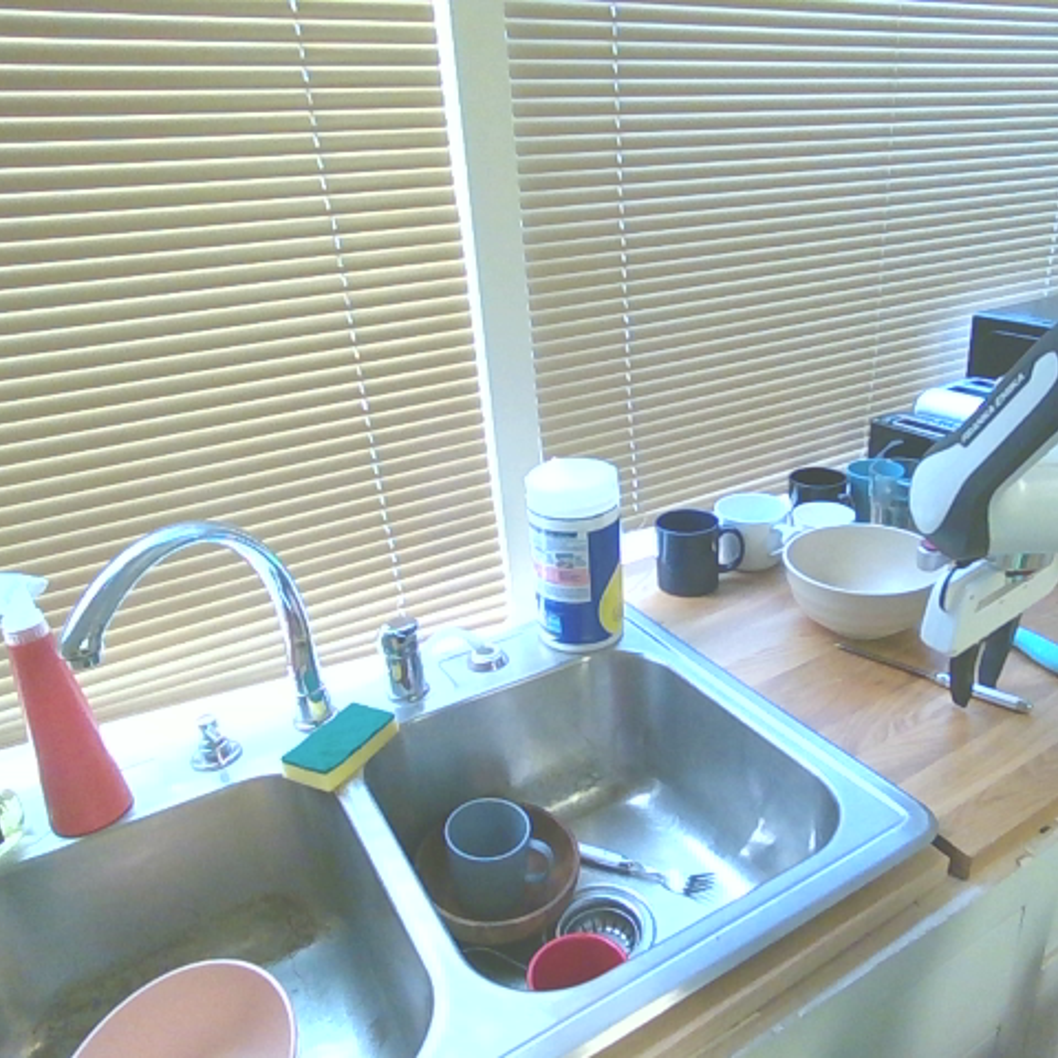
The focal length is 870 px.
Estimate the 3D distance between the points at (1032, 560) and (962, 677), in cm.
14.5
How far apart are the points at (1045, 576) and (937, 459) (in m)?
0.282
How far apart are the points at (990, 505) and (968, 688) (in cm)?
29.0
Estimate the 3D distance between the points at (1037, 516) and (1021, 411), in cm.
11.8
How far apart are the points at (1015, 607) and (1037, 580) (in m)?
0.039
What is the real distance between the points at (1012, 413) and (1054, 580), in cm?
37.3
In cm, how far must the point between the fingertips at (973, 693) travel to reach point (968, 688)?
4.8
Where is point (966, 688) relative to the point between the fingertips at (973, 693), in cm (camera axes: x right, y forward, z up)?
-2.6, -4.4, 1.3
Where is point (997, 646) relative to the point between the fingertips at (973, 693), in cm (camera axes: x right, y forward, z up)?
2.2, -0.8, 5.0
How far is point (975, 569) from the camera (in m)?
0.806
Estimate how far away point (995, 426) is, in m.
0.619
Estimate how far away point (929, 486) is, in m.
0.693
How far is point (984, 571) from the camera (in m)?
0.803
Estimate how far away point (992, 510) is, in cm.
66.3
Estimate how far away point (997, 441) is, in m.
0.617
